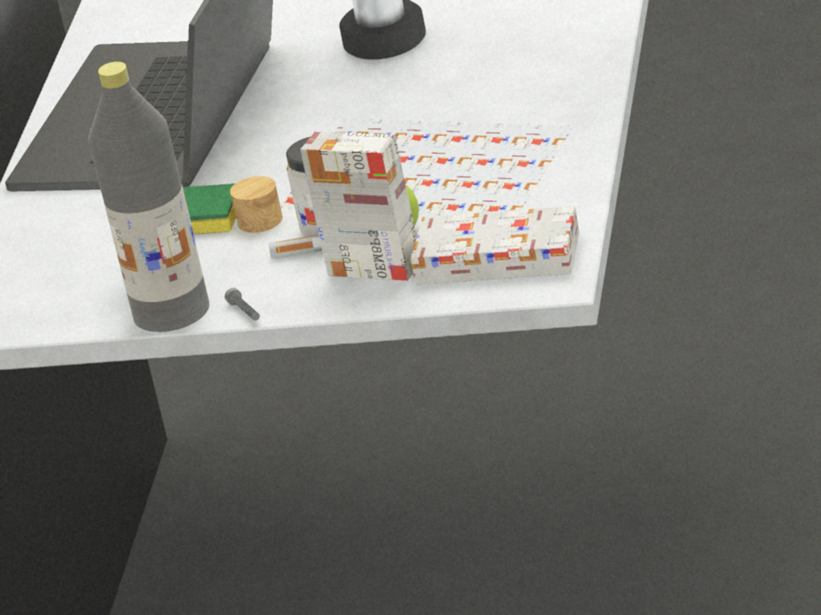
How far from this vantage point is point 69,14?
646.0cm

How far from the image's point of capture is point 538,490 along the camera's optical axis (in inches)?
193.55

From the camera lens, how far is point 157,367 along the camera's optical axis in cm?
536.5

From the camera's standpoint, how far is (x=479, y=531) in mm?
4858

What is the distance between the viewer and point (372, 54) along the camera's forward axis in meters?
4.426

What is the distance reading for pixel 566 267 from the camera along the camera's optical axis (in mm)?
3913

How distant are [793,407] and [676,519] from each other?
0.292 metres

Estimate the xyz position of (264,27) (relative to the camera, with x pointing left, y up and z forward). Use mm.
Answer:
(183, 351, 4459)

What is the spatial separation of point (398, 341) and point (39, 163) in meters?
1.097

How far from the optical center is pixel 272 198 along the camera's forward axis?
4105mm

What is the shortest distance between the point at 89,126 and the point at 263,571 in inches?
30.66

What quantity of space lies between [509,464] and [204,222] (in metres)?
0.989

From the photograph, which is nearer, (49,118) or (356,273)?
(356,273)

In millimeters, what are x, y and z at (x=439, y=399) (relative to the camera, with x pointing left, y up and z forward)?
(-42, -134, 5154)

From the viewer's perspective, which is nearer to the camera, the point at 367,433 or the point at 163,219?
the point at 163,219

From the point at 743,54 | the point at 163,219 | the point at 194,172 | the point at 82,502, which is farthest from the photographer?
the point at 743,54

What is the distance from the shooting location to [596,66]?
432.0cm
